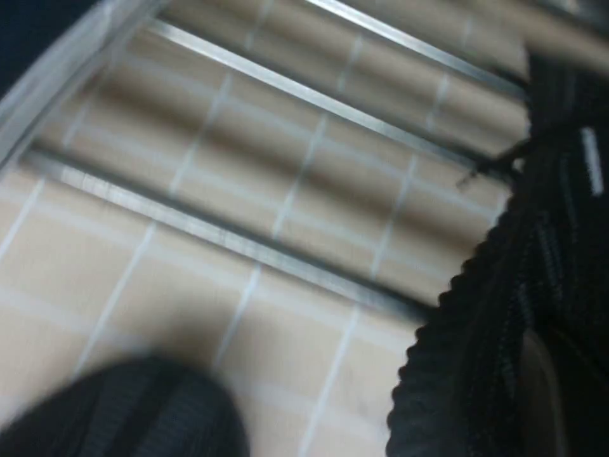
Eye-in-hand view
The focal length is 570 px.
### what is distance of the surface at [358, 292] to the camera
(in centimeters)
~26.5 centimeters

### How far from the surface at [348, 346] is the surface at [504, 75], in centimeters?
~16.7 centimeters

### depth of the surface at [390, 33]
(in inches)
~11.8 inches

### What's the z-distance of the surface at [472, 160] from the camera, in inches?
~11.4 inches

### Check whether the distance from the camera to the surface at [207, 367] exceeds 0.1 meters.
yep

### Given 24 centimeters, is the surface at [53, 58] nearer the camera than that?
yep

